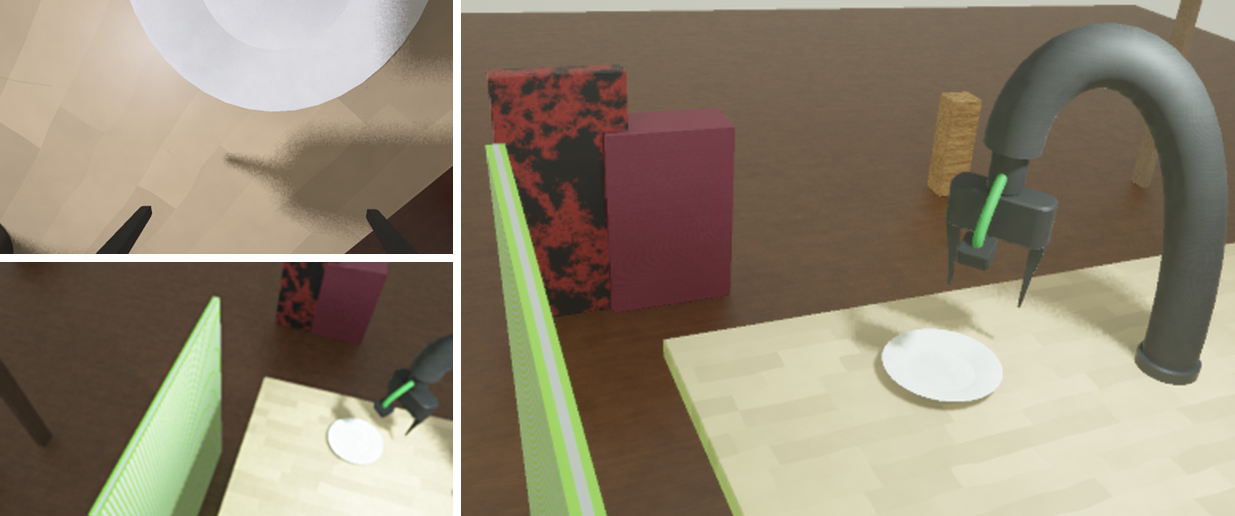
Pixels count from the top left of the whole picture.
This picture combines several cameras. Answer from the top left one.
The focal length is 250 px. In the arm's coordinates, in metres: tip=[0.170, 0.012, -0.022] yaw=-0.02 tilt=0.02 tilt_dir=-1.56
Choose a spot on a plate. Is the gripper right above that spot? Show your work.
Plate: pixel (279, 8)
Where the gripper would land: (258, 150)
Gap right in the picture ≈ 0.011 m
Gap up in the picture ≈ 0.092 m
Picture right, in the arm's axes = (cos(yaw), sin(yaw)) = (cos(-0.02), sin(-0.02)) = (1.000, -0.020)
Picture up, in the arm's axes = (-sin(yaw), cos(yaw)) = (0.020, 1.000)
Move = gap right × picture right + gap up × picture up = 0.011 × (1.000, -0.020) + 0.092 × (0.020, 1.000) = (0.013, 0.092) m
Target = tip + move = (0.170, 0.012) + (0.013, 0.092) = (0.183, 0.104) m
Length of the move = √(0.013² + 0.092²) = 0.093 m
Lined up (within 0.02 m)? 0.093 ≥ 0.02, so no
